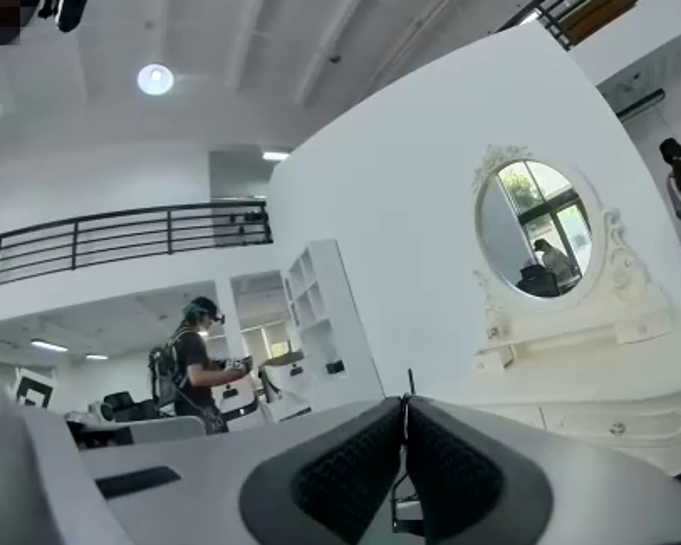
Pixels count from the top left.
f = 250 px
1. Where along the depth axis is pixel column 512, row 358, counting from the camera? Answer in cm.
Maybe 80.2cm.
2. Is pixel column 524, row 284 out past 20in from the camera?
yes
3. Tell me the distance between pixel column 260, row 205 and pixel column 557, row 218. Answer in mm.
It's about 4625mm.
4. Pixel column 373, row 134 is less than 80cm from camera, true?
no
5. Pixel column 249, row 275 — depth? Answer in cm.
Depth: 398.8cm.
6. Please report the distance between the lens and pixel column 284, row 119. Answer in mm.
Roughly 5562mm.
